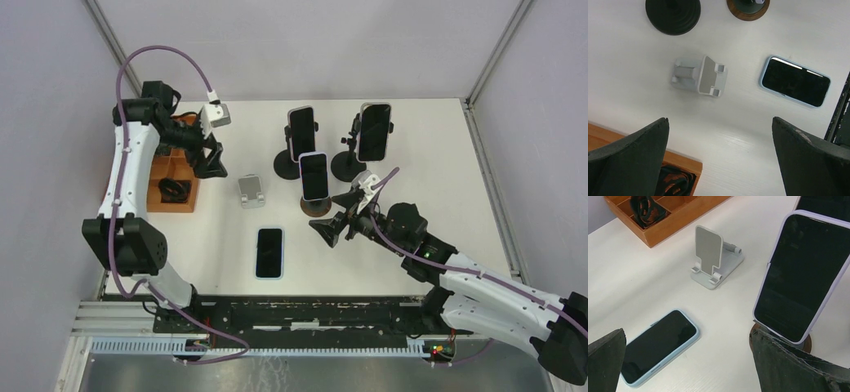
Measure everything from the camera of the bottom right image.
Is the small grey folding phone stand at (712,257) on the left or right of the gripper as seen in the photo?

right

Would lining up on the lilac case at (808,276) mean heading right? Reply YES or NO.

YES

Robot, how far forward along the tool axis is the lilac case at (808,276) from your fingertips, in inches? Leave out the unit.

3.7

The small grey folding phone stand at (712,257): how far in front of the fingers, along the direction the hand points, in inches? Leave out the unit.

9.9

